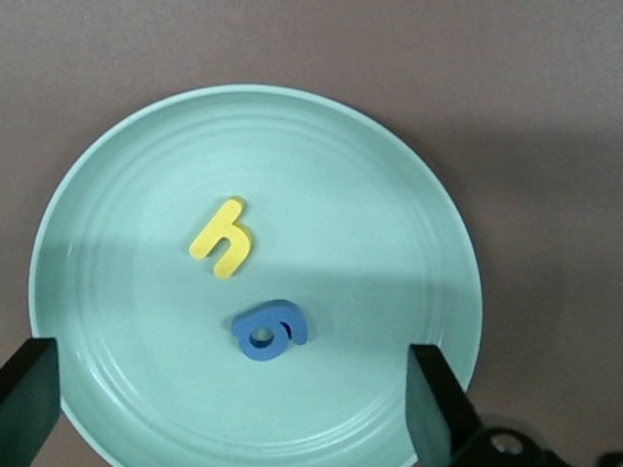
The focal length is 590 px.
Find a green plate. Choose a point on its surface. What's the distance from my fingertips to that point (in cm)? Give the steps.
Where the fingertips would meet: at (234, 372), depth ≈ 16.4 cm
Green plate: at (355, 227), depth ≈ 27.2 cm
Ahead = object depth - fingertip depth = 27.2 - 16.4 = 10.8 cm
Right of the fingertips ≈ 4.9 cm
Down from the fingertips ≈ -2.6 cm
Straight-line distance = √(ahead² + right² + down²) = √(10.8² + 4.9² + (-2.6)²) = 12.1 cm
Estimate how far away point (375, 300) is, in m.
0.274
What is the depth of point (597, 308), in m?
0.272
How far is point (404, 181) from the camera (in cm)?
25.6
